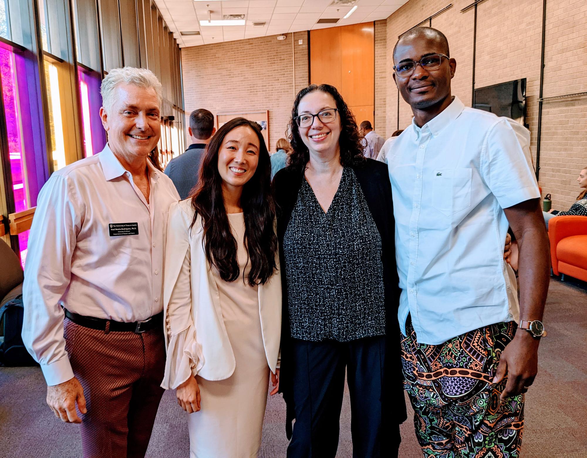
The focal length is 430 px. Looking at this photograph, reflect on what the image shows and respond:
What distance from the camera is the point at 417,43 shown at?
1.51 metres

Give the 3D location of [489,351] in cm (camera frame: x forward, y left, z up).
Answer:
(146, -66, -41)

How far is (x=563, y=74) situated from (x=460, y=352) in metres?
6.30

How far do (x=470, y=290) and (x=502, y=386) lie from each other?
343mm

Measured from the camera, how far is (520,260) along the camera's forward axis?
4.61ft

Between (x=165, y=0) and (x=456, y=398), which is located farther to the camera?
(x=165, y=0)

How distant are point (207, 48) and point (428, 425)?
595 inches

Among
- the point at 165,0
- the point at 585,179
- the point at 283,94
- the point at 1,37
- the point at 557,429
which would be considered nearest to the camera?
the point at 557,429

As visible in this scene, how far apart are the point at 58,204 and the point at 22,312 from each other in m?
2.47

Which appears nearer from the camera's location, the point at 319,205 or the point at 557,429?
the point at 319,205

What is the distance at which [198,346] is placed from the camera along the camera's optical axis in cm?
160

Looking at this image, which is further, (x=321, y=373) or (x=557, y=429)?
(x=557, y=429)

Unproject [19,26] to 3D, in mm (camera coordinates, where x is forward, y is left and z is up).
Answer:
(4152, 2624, 1942)

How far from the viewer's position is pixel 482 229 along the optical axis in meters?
1.45

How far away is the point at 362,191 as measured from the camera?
173 centimetres

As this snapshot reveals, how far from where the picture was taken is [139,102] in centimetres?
156

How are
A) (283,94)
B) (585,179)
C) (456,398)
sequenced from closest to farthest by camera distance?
(456,398)
(585,179)
(283,94)

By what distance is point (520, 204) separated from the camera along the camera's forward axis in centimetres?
137

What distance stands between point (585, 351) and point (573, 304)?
1266 mm

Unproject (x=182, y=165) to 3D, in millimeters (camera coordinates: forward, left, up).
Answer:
(3766, 963, 551)

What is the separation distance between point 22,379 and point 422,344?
10.0ft

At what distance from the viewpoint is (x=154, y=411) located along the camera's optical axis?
181 cm

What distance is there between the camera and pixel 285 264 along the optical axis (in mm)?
1731
